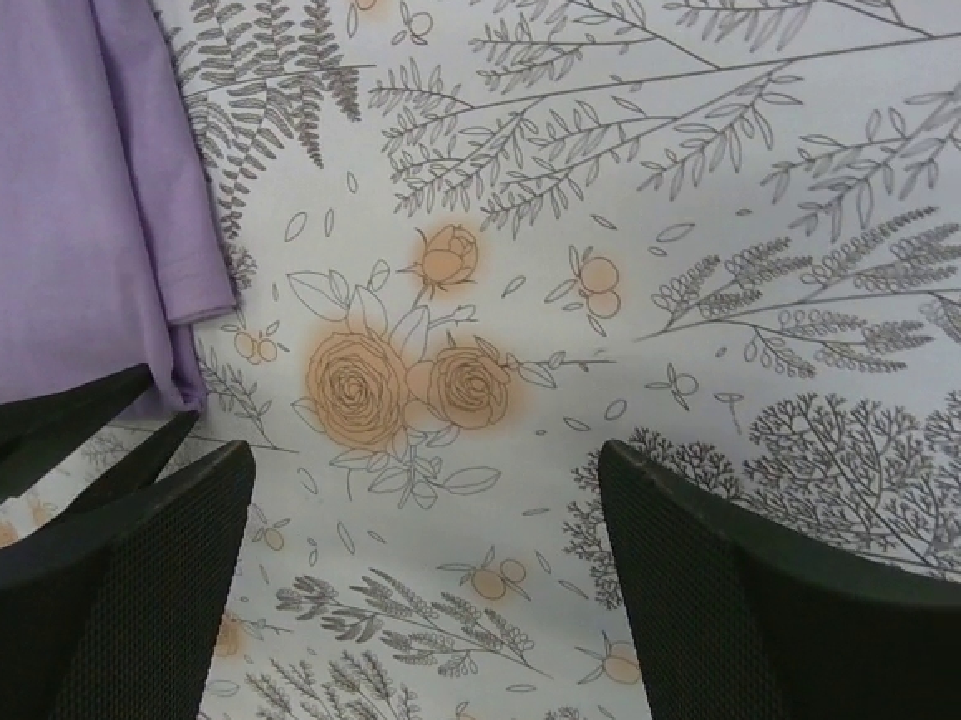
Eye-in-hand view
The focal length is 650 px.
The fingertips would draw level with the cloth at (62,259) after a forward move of 104 millimeters.
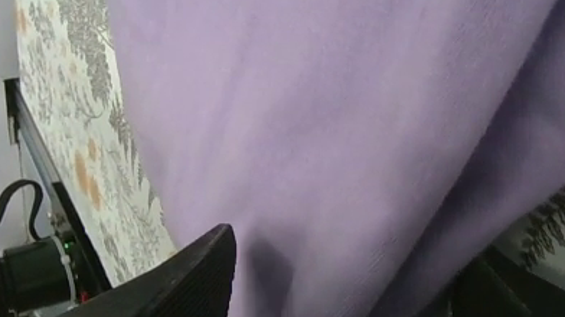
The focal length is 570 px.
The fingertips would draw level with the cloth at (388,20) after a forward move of 21 millimeters.
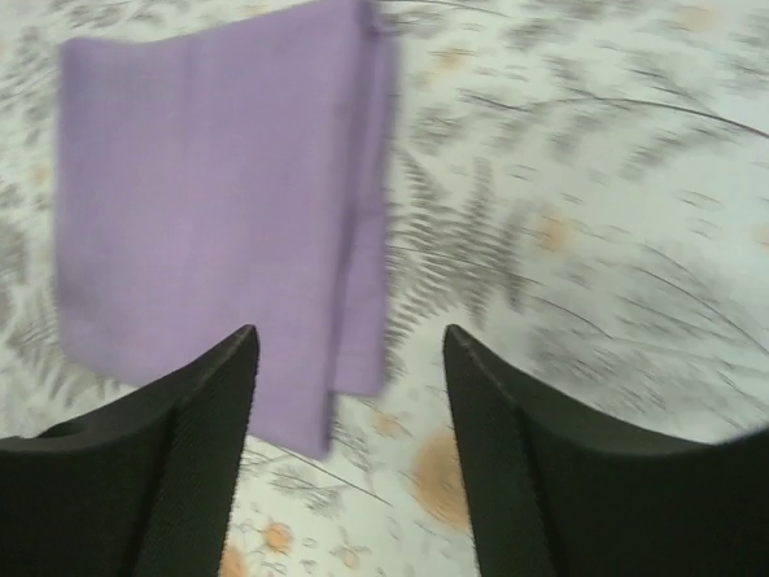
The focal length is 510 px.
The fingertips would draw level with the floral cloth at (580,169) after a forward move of 88 millimeters.
